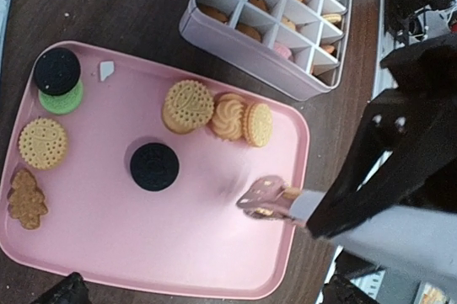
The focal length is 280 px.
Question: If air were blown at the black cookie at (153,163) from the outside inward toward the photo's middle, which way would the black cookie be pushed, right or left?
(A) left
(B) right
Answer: (B) right

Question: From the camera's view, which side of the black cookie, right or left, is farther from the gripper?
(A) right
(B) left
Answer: (B) left

